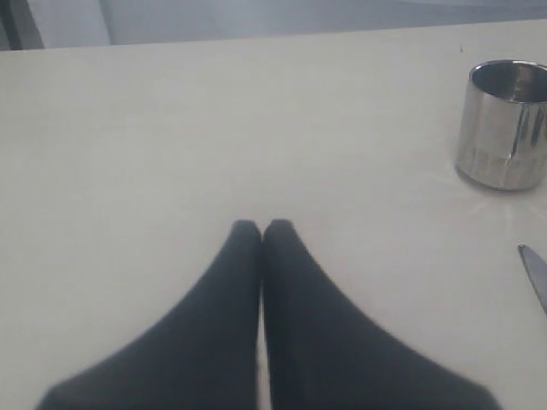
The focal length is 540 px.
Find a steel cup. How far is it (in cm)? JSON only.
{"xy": [511, 123], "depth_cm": 37.5}
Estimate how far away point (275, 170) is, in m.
0.449
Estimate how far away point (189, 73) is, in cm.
61.6
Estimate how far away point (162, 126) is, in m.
0.522
